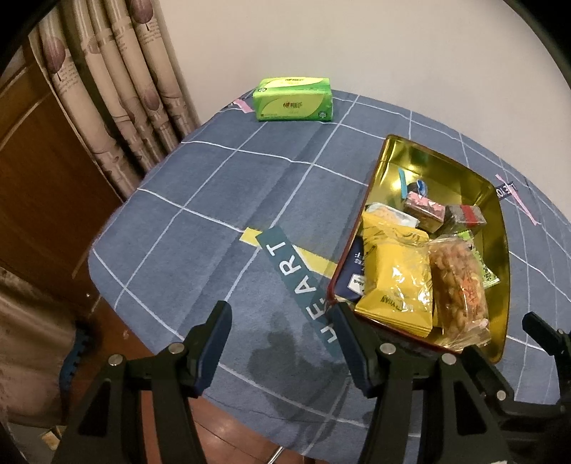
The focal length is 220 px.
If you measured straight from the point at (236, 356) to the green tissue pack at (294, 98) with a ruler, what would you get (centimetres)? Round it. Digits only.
37

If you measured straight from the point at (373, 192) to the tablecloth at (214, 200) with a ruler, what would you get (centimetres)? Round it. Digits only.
19

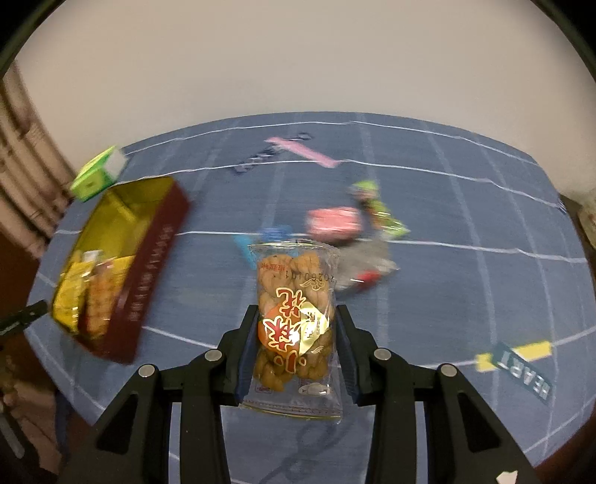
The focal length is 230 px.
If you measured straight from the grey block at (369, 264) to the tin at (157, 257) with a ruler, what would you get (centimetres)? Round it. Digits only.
23

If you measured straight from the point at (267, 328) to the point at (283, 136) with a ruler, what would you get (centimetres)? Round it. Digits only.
33

